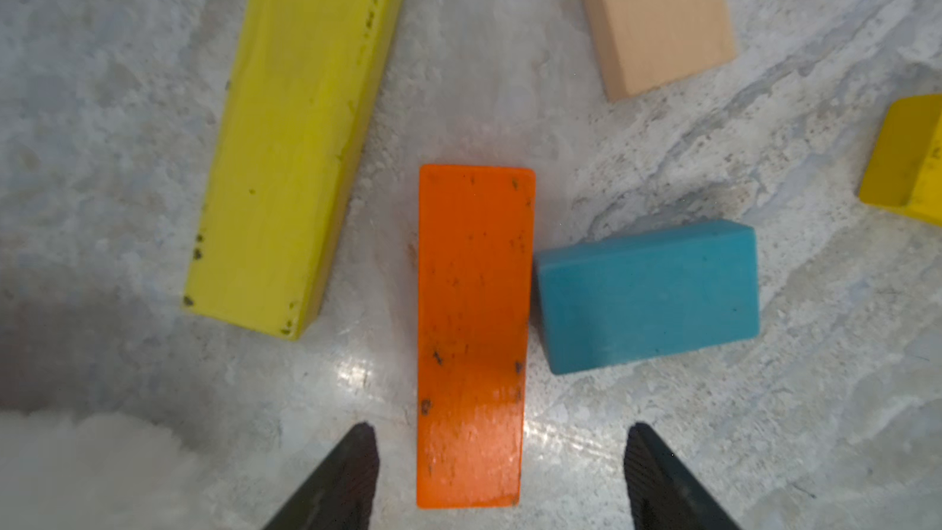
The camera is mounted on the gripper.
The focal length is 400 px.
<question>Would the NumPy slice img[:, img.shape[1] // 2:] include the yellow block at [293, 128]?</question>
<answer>no</answer>
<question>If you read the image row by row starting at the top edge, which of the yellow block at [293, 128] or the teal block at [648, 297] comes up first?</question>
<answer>the yellow block</answer>
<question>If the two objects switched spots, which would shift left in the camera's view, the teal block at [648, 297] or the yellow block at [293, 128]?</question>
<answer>the teal block</answer>
